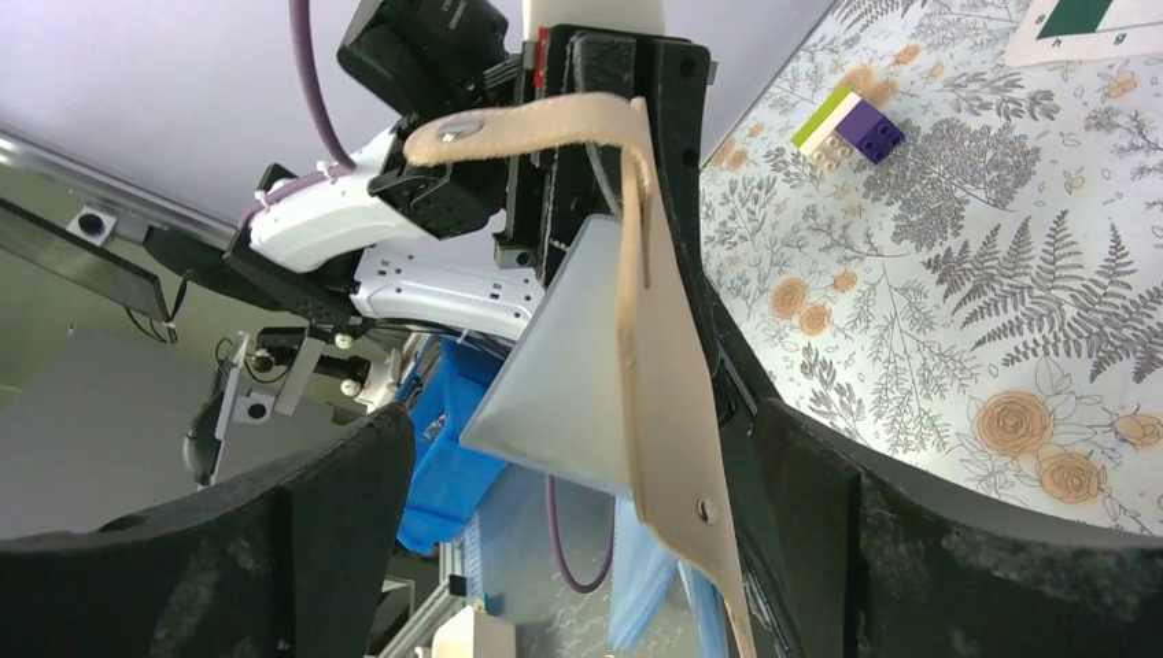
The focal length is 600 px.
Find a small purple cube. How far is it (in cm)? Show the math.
Position in the image: (866, 126)
Opposite edges: (849, 113), (890, 150)
Size in pixels = √((890 - 849)² + (150 - 113)²) = 55 px
Physical size ≈ 4.6 cm
Depth = focal length · physical size / size in pixels = 600 · 4.6 / 55 = 50.2 cm
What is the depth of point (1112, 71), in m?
0.376
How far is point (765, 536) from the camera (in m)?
0.457
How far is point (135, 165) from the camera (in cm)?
69.0
